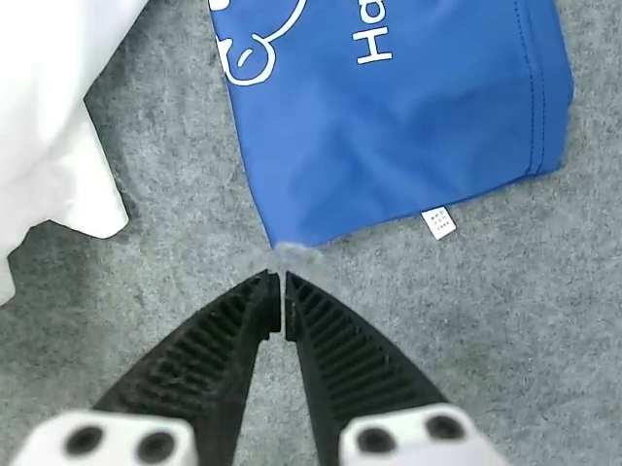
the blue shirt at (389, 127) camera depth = 238 millimetres
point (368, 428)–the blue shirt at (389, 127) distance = 187 millimetres
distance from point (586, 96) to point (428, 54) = 104 millimetres
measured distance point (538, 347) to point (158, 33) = 292 millimetres
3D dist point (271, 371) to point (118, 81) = 190 millimetres
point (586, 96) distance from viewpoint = 260 millimetres
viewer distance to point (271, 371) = 268 millimetres
